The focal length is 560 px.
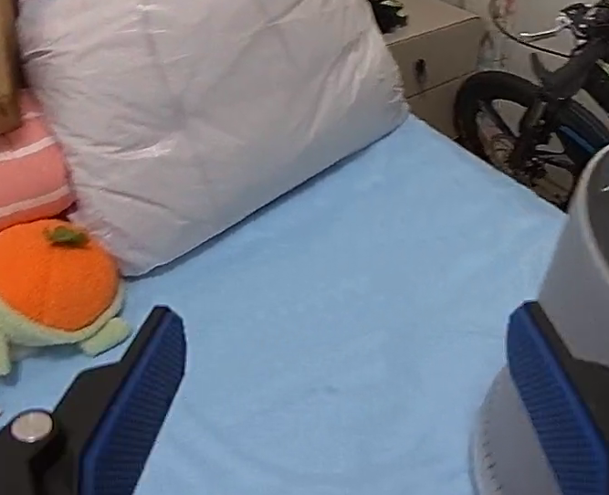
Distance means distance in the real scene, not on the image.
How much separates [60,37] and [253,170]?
0.877 ft

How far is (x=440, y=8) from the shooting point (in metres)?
1.253

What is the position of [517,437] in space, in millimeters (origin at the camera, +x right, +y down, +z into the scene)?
(147, 139, 362)

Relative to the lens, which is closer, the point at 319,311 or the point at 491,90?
the point at 319,311

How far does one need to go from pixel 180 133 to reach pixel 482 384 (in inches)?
15.85

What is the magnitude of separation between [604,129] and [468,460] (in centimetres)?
74.6

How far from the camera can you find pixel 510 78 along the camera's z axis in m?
1.127

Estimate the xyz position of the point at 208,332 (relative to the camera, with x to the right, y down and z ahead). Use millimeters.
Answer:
(-100, 90, 578)

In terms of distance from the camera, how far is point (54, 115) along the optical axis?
0.561 m

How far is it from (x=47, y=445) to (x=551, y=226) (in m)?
0.691

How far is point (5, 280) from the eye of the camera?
0.505 meters

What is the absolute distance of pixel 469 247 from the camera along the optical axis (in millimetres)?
653

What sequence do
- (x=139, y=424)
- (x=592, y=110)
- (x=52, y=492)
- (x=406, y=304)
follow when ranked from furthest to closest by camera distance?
1. (x=592, y=110)
2. (x=406, y=304)
3. (x=139, y=424)
4. (x=52, y=492)

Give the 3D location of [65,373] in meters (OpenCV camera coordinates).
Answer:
(-0.248, 0.136, 0.538)

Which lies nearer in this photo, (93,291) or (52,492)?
(52,492)

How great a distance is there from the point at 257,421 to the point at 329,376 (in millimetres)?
84

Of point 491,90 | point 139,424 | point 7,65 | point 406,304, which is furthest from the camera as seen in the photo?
point 491,90

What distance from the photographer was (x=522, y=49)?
1.216 m

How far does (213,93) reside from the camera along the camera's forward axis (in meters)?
0.586

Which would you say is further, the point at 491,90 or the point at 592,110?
the point at 491,90

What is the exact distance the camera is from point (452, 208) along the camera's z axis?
0.707m

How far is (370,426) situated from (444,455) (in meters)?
0.073

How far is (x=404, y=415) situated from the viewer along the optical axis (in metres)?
0.501
